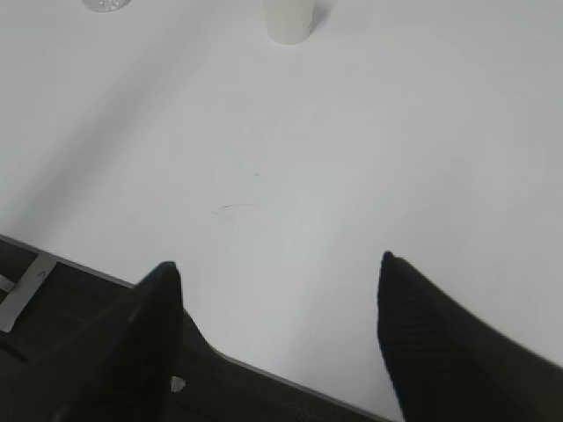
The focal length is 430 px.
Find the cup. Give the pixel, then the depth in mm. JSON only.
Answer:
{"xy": [289, 21], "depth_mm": 508}

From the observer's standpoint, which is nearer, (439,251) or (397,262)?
(397,262)

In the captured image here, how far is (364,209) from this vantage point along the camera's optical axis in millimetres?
389

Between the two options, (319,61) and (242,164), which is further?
(319,61)

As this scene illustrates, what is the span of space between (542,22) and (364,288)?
432mm

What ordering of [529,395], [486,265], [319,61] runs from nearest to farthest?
[529,395]
[486,265]
[319,61]

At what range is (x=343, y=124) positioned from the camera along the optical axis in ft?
1.47

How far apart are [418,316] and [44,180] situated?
1.350 feet

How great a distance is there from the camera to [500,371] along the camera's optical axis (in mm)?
70

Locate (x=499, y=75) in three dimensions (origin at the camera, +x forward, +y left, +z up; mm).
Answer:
(486, -241, 134)

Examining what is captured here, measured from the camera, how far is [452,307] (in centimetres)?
9.0

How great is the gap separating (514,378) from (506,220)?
1.146 ft

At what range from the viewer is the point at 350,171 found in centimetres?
41.4

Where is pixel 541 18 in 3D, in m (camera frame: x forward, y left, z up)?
(0.543, -0.322, 0.220)

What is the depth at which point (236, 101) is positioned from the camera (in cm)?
47.2

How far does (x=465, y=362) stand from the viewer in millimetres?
78

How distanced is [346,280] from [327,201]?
0.254ft

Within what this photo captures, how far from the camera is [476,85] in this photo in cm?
47.7
